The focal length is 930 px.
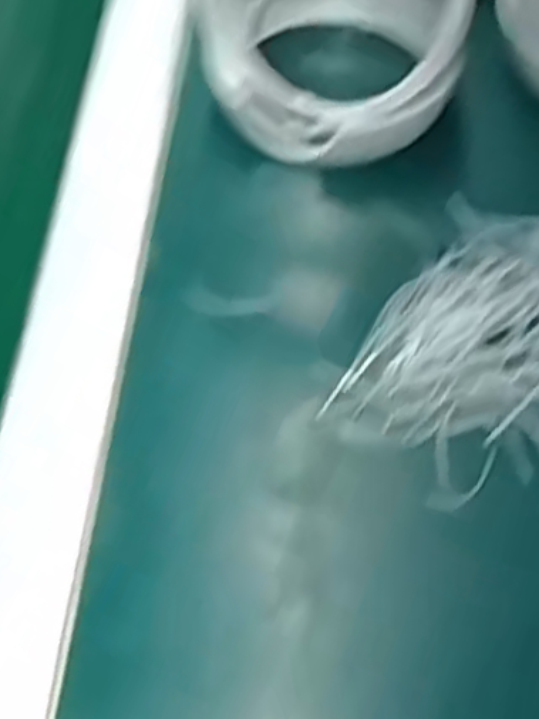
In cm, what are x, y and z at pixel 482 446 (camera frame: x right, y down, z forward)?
(8.3, 3.4, 35.1)

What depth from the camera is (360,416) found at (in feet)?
1.189

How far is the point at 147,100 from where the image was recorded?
44.0cm

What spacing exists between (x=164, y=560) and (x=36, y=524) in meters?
0.048

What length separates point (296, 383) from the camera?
1.219ft

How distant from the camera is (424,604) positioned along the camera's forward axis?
32.3 cm

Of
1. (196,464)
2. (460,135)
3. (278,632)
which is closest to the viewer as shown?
(278,632)

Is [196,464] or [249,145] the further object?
[249,145]

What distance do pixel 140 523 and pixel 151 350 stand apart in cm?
7.0

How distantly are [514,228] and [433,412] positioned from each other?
0.107 metres

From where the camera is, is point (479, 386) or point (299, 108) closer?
point (479, 386)

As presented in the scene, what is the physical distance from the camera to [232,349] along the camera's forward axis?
14.95 inches

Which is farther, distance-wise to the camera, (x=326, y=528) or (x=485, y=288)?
(x=485, y=288)

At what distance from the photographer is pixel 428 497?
0.342 m

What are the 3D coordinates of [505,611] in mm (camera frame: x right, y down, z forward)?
(84, 91, 320)

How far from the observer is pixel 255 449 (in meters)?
0.357

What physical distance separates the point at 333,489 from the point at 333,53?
25.9cm

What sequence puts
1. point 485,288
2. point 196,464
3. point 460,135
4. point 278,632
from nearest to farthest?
point 278,632 < point 196,464 < point 485,288 < point 460,135

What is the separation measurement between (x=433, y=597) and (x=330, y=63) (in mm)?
301

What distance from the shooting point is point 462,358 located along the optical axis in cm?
37.4

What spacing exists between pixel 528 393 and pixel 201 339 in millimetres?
133

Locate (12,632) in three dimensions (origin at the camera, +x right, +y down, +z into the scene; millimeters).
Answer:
(-88, 94, 321)

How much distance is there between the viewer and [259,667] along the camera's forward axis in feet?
1.035
